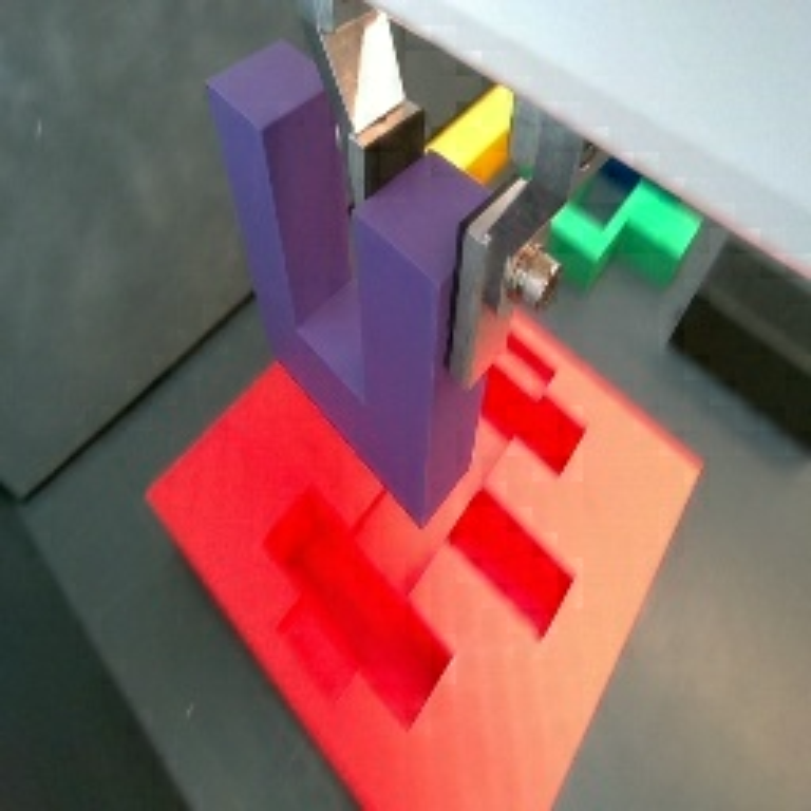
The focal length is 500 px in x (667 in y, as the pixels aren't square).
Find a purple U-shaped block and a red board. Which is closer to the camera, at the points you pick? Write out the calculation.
Purple U-shaped block: pixel (369, 343), depth ≈ 15.8 cm
Red board: pixel (467, 660), depth ≈ 24.3 cm
Compare the depths: 15.8 < 24.3
Closer: purple U-shaped block
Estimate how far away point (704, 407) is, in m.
0.383
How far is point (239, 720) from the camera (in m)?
0.274
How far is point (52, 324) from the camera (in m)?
0.324
